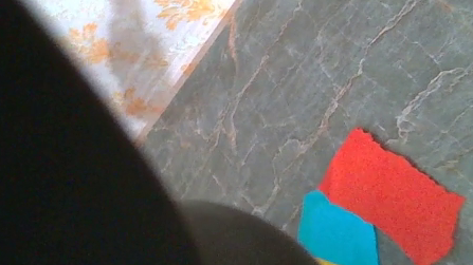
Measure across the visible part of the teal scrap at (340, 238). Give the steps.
Physical size ~ 5.3 cm
Edge pixels: (301, 213), (379, 263)
Size in the image = sqrt((379 - 301)**2 + (263 - 213)**2) = 93 px
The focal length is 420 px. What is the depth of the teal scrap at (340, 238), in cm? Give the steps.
Distance from the camera = focal length * physical size / size in the image = 420 * 5.3 / 93 = 23.9 cm
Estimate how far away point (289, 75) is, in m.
0.270
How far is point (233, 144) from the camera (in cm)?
31.5
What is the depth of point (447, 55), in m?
0.185
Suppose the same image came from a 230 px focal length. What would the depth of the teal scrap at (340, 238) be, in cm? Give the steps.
Distance from the camera = focal length * physical size / size in the image = 230 * 5.3 / 93 = 13.1 cm
